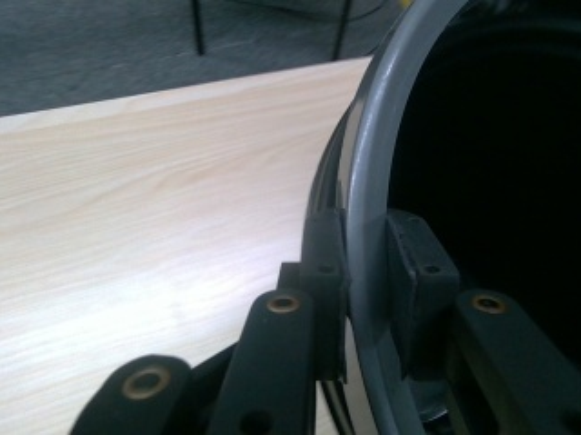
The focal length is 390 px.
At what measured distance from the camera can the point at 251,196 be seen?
417 mm

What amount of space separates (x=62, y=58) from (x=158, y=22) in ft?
0.98

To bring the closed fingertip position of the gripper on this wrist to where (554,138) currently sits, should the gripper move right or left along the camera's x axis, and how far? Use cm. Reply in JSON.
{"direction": "right", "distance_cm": 12.1}

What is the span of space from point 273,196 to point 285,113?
10.5 cm

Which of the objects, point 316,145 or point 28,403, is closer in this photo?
point 28,403

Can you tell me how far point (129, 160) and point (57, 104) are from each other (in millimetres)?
912

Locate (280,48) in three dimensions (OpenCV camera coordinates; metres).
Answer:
(-0.030, -0.552, 1.280)

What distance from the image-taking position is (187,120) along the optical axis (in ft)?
1.44

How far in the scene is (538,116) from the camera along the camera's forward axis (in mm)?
194

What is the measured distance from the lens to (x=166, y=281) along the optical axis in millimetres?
381

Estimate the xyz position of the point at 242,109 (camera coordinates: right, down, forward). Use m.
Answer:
(-0.053, -0.122, 0.450)

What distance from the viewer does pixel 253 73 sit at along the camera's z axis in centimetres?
123.6

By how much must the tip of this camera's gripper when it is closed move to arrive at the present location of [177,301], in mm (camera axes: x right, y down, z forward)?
(-125, 72, 265)

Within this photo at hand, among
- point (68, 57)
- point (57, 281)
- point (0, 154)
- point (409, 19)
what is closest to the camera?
point (409, 19)

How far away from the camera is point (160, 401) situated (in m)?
0.06

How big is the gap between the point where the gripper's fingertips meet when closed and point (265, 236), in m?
0.30

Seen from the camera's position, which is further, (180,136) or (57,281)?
(180,136)

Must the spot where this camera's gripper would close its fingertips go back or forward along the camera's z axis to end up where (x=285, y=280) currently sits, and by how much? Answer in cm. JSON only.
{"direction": "back", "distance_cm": 2.7}

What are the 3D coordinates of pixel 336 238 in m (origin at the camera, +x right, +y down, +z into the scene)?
(0.011, 0.005, 0.089)

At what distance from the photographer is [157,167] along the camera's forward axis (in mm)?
417

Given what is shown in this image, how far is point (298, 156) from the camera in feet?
1.44

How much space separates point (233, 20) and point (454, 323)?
1.41 m

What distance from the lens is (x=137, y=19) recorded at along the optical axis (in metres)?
1.26

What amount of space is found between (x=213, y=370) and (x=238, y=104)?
1.365 feet

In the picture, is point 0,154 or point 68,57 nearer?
point 0,154

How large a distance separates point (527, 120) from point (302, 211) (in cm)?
25.2

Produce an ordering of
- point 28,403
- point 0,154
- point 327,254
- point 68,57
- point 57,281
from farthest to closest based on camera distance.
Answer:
point 68,57
point 0,154
point 57,281
point 28,403
point 327,254
